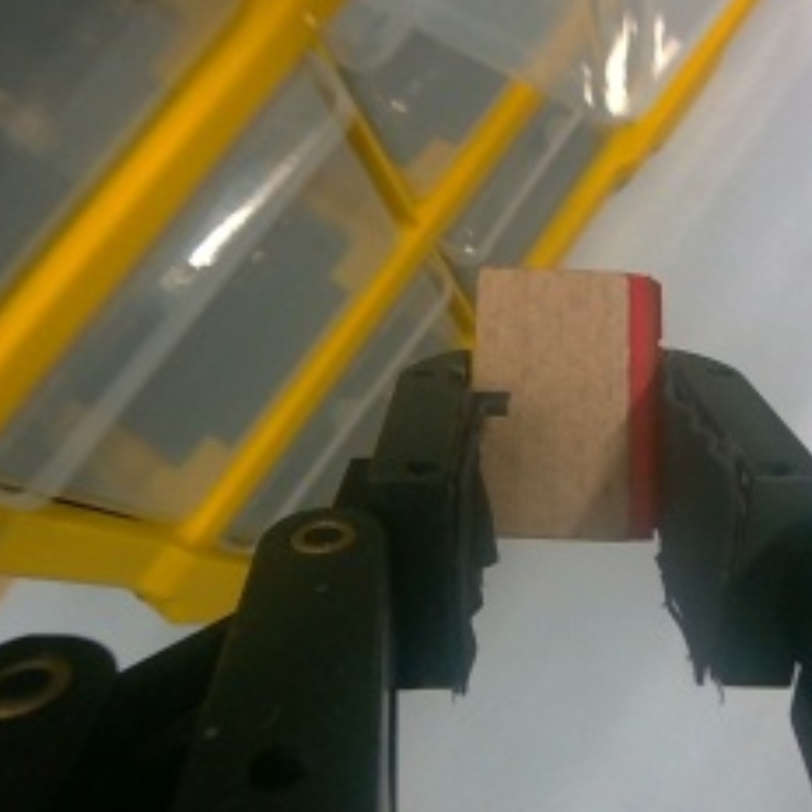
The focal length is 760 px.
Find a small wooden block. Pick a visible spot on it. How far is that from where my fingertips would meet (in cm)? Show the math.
Where the fingertips would meet: pixel (558, 443), depth: about 11.4 cm
Small wooden block: pixel (568, 323), depth: about 8.8 cm
Forward = object depth - fingertip depth = 8.8 - 11.4 = -2.6 cm
Right of the fingertips: about -0.1 cm
Down from the fingertips: about -1.5 cm
Distance = sqrt(forward^2 + right^2 + down^2) = sqrt((-2.6)^2 + (-0.1)^2 + (-1.5)^2) = 3.0 cm
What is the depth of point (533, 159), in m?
0.266
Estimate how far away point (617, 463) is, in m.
0.089
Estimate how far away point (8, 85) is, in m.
0.131
